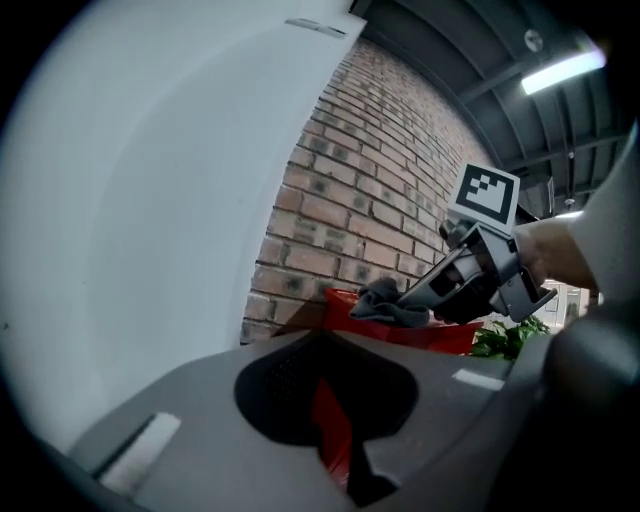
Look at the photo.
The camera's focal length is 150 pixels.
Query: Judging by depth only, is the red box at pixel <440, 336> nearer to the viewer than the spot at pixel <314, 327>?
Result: Yes
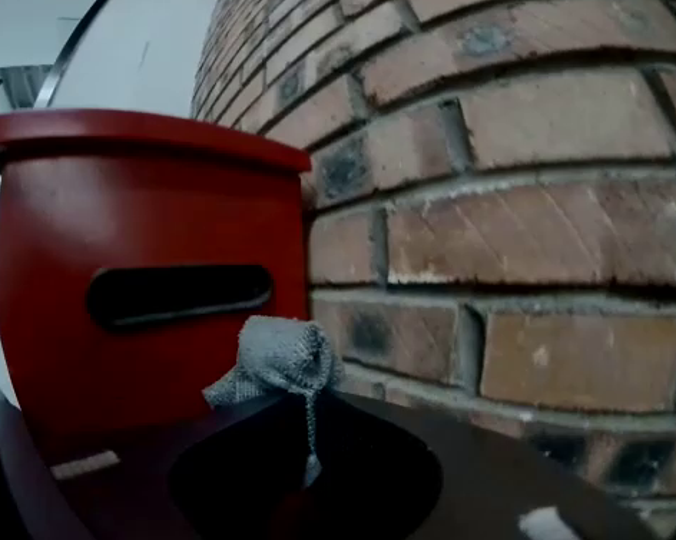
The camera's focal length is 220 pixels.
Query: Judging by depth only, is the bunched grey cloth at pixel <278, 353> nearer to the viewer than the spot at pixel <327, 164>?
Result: Yes
